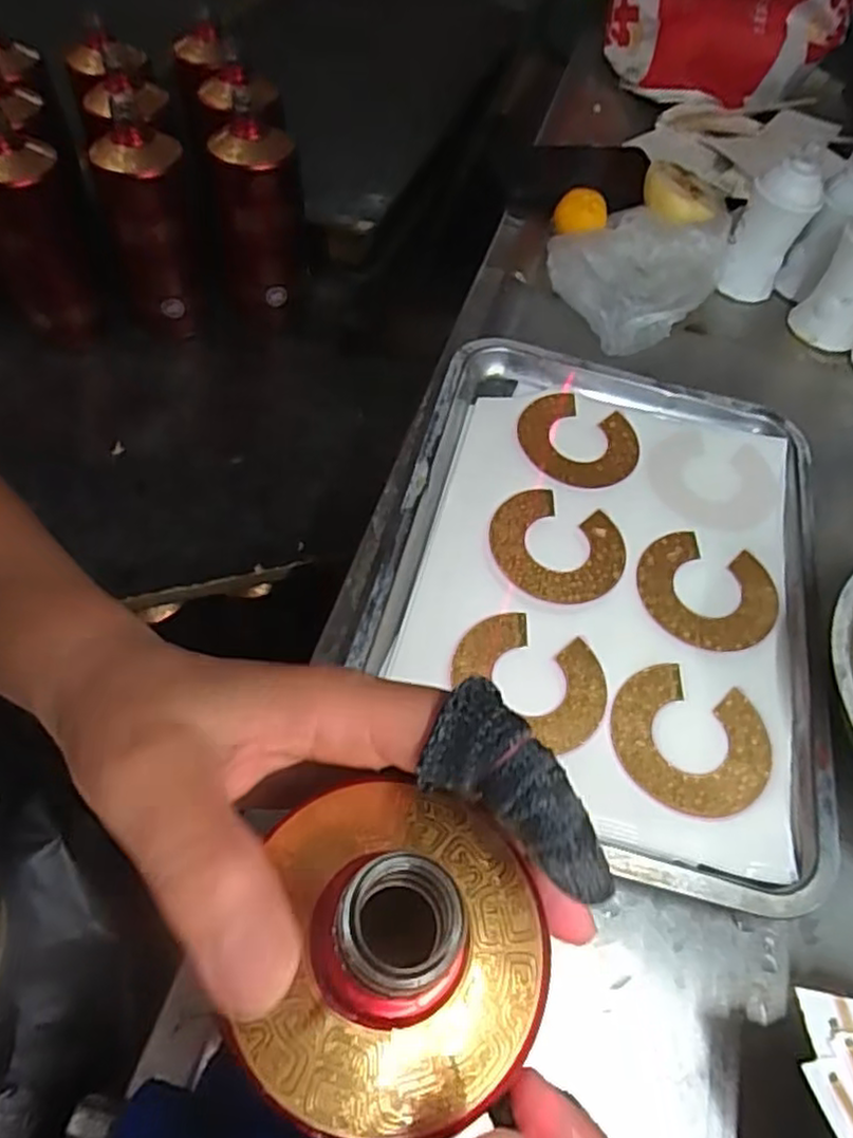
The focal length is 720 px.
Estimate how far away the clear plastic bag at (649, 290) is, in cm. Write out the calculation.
Edges: (546, 247), (727, 247)
True size ≈ 14.7 cm
Apparent size = 727 - 546 = 181 px
Distance from the camera = focal length · true size / apparent size = 720 · 14.7 / 181 = 58.5 cm
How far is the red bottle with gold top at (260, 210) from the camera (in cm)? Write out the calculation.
Edges: (243, 89), (277, 329)
True size ≈ 24.3 cm
Apparent size = √((277 - 243)² + (329 - 89)²) = 242 px
Distance from the camera = focal length · true size / apparent size = 720 · 24.3 / 242 = 72.3 cm
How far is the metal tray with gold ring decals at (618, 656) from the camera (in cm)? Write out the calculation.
Edges: (615, 369), (615, 874)
True size ≈ 30.3 cm
Apparent size = 874 - 369 = 505 px
Distance from the camera = focal length · true size / apparent size = 720 · 30.3 / 505 = 43.2 cm
